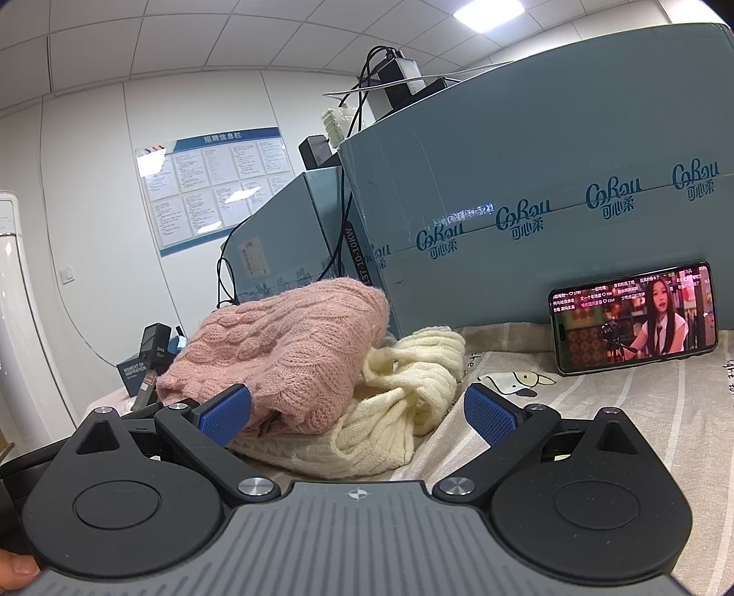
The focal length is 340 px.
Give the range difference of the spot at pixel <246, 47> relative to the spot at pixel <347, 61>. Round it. Approx. -0.7 metres
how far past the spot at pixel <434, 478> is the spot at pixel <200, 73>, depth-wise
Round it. Approx. 1.8 metres
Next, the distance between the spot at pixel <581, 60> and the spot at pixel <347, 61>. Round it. Approx. 3.2 metres
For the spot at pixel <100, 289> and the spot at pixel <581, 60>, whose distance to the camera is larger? The spot at pixel <100, 289>
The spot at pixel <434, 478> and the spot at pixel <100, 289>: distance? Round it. Approx. 2.1 metres
